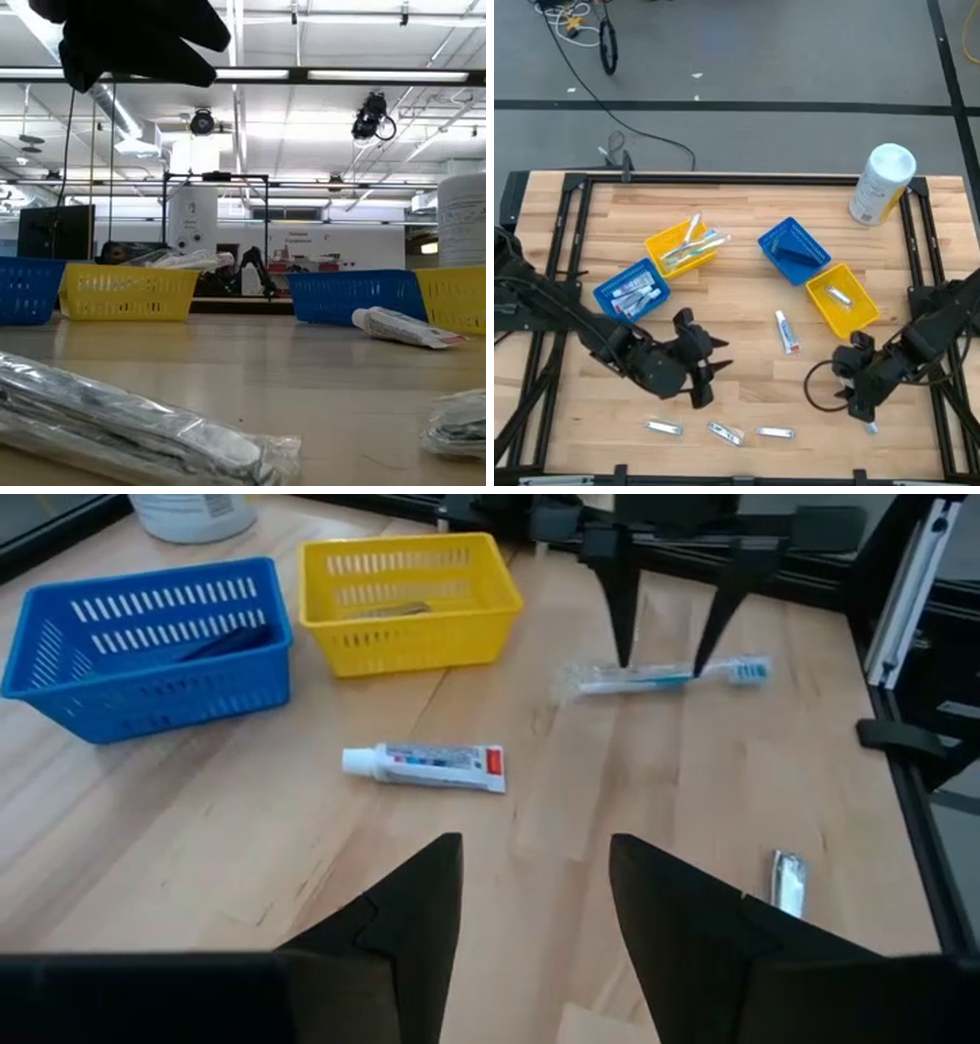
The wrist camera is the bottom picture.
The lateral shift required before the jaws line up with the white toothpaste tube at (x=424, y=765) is 5.3 cm to the left.
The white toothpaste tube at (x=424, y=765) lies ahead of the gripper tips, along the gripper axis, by 19.0 cm.
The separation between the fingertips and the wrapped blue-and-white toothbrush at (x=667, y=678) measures 31.6 cm.
